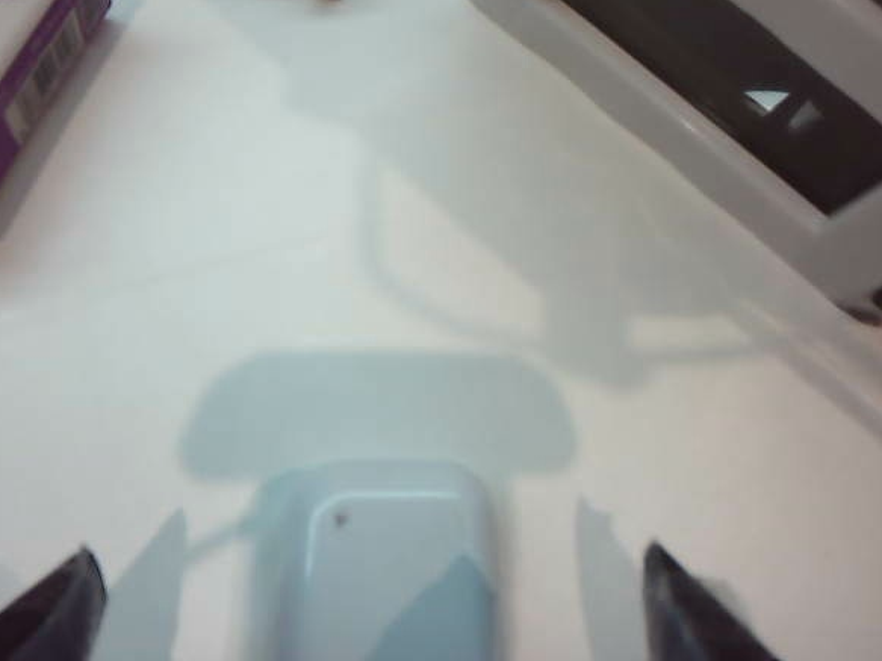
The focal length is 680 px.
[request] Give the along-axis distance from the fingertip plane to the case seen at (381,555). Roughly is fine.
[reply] 1 inch
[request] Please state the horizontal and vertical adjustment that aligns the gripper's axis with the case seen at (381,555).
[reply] left: 0.1 cm, down: 2.5 cm
